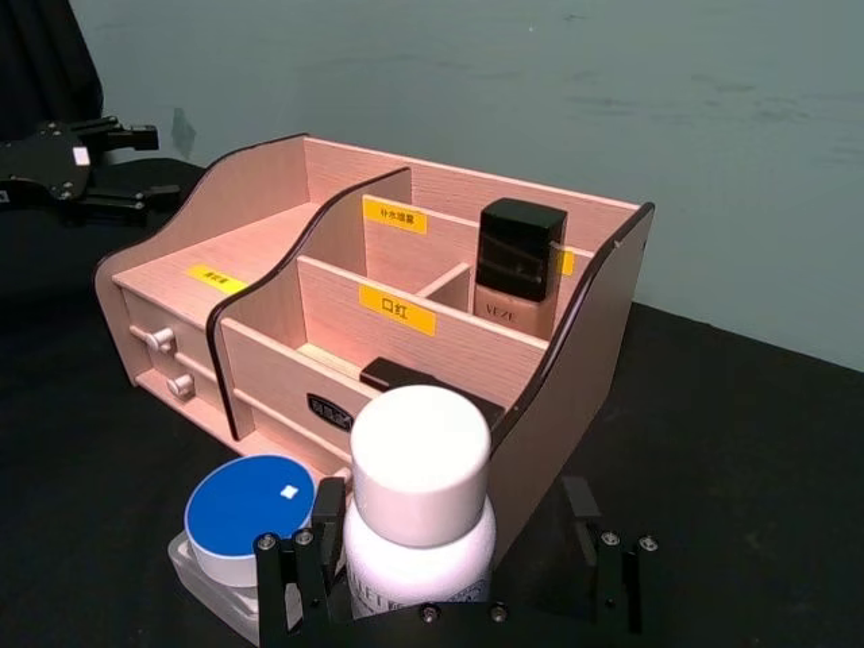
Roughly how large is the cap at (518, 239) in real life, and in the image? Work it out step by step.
Physical span ~ 4.6 cm
Edges: (508, 293), (526, 201)
Apparent span = sqrt((526 - 508)**2 + (293 - 201)**2) = 94 px
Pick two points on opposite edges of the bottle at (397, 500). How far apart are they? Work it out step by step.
Physical span ~ 3.7 cm
Edges: (350, 503), (485, 495)
Apparent span = sqrt((485 - 350)**2 + (503 - 495)**2) = 135 px
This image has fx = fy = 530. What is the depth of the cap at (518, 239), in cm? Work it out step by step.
Distance = focal length * physical span / apparent span = 530 * 4.6 / 94 = 25.9 cm
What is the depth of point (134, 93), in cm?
85.3
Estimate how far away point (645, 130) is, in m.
0.42
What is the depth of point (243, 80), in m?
0.68
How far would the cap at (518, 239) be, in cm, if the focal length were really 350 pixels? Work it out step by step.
Distance = focal length * physical span / apparent span = 350 * 4.6 / 94 = 17.1 cm
